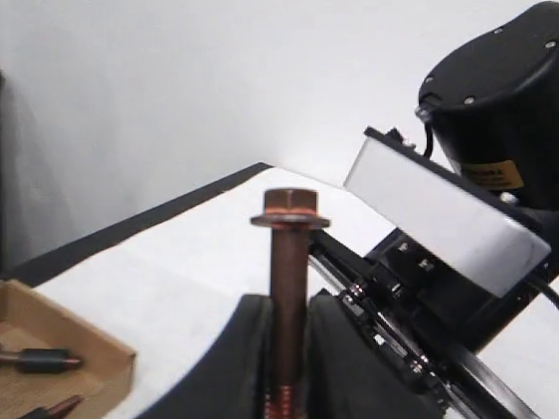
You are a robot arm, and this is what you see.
Between the surface at column 49, row 351 and the surface at column 52, row 109, what's the distance? Answer: 87.9 cm
At what distance from the camera does the surface at column 40, row 142 appear? Answer: 121.9 cm
Say the depth of the surface at column 49, row 351. Answer: 40.9 cm
